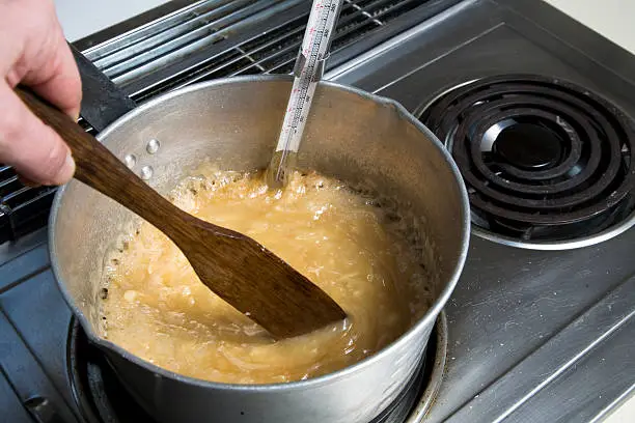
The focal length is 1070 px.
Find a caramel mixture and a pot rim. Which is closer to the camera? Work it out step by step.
Caramel mixture: pixel (300, 238), depth ≈ 68.2 cm
Pot rim: pixel (297, 383), depth ≈ 49.5 cm
Depths: 49.5 < 68.2
Answer: pot rim
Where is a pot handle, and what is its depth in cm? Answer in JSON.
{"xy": [100, 94], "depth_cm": 62.7}
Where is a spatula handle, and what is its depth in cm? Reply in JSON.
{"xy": [105, 168], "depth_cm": 53.5}
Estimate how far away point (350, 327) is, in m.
0.632
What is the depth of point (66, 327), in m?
0.616
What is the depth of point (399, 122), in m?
0.640
